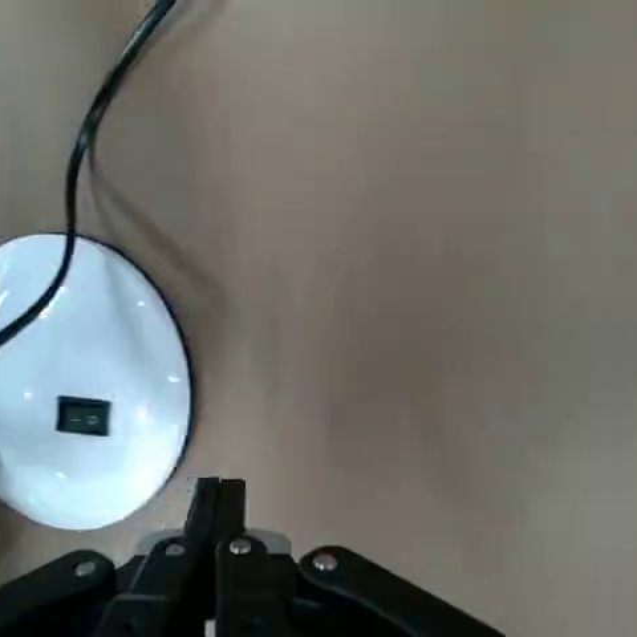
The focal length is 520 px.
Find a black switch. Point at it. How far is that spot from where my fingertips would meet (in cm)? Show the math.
Where the fingertips would meet: pixel (224, 500), depth ~ 15.6 cm
Black switch: pixel (84, 417), depth ~ 23.0 cm
Forward = object depth - fingertip depth = 23.0 - 15.6 = 7.4 cm
Right of the fingertips ~ -6.7 cm
Down from the fingertips ~ -1.1 cm
Total distance = sqrt(forward**2 + right**2 + down**2) = sqrt(7.4**2 + (-6.7)**2 + (-1.1)**2) = 10.0 cm
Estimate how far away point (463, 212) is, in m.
0.180
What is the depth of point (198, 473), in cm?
22.8
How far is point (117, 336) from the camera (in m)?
0.222
